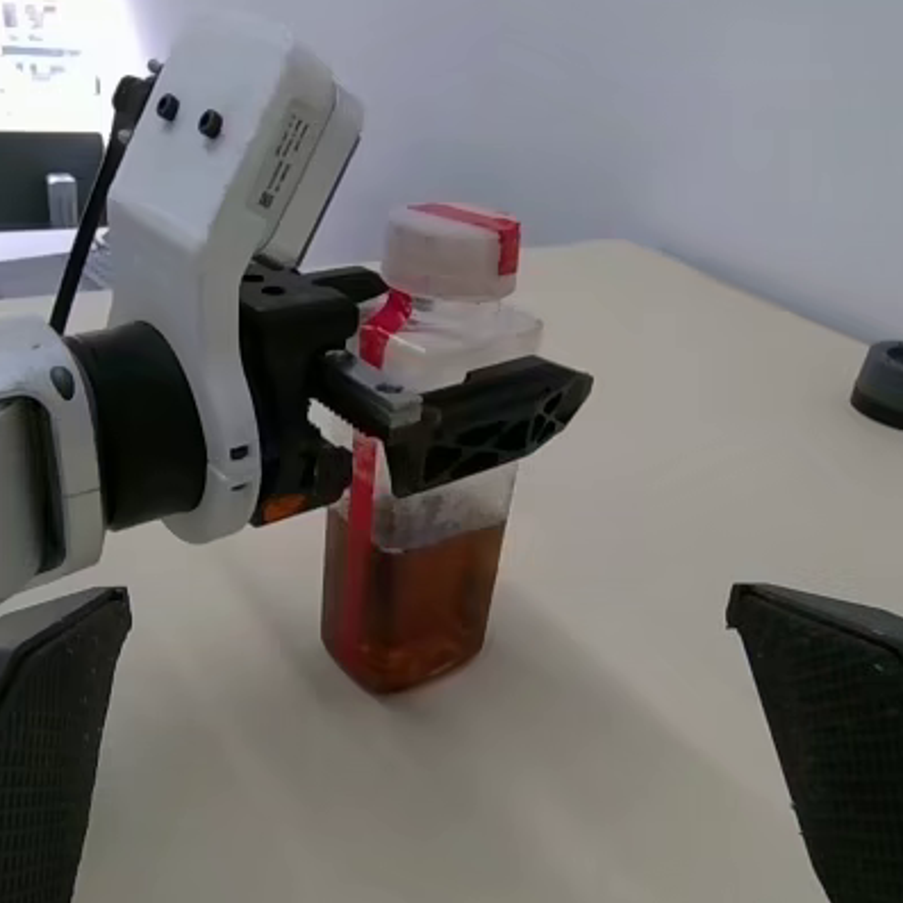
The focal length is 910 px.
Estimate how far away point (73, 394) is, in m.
0.185
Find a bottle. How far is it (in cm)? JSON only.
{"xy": [410, 565], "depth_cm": 28.8}
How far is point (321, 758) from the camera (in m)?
0.291
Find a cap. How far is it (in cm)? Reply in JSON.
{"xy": [451, 251], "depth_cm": 24.1}
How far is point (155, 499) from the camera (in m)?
0.204
